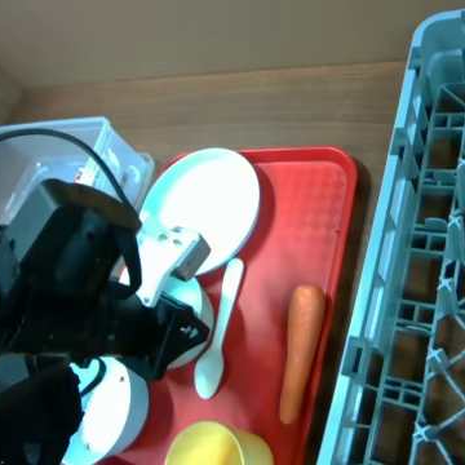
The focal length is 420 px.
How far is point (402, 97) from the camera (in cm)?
38.1
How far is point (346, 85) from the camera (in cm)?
54.9
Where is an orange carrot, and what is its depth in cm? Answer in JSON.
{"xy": [308, 308], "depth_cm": 40.7}
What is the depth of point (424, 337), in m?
0.375
